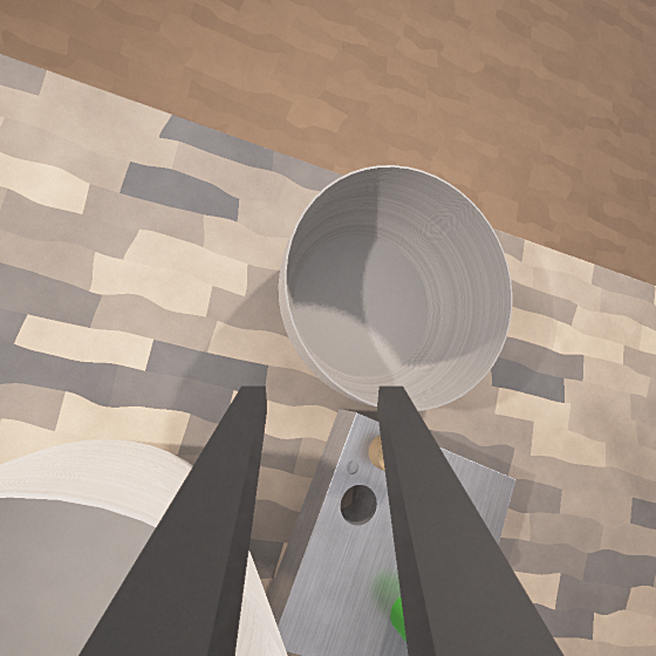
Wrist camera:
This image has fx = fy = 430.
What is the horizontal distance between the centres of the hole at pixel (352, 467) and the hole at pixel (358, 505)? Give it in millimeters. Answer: 31 mm.
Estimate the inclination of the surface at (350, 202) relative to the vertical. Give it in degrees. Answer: 16 deg.
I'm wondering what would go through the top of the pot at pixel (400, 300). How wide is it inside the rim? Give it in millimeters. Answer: 193 mm.
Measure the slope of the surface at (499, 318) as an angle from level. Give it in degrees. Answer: 88 deg.
